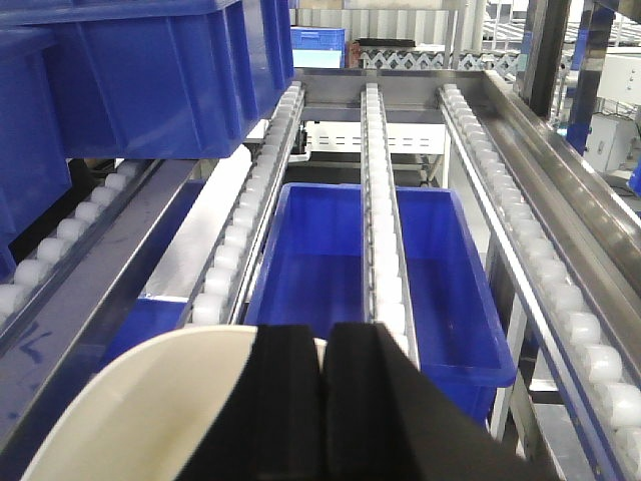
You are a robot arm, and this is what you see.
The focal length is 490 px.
> Point (163, 200) and the cream-white bin at (165, 411): which of them is farther from the lens? Return JSON.
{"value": "point (163, 200)"}
> distance from the cream-white bin at (165, 411) to point (281, 433) in millimeters? Return JSON.
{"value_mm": 207}
> What depth would a depth sensor at the camera report for point (46, 459) in millimeters? Return JSON.
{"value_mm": 186}
> how about point (90, 291), is it farther than 700 mm from the camera
Return JSON.
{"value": false}
> What is the range offset of point (588, 34) behind point (154, 354) in millimeters? Return JSON.
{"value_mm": 520}
> So which is further, point (331, 260) or point (281, 433)? Return JSON.
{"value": "point (331, 260)"}
> Q: distance between point (588, 34) and point (90, 291) in millimeters? Return JSON.
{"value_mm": 757}
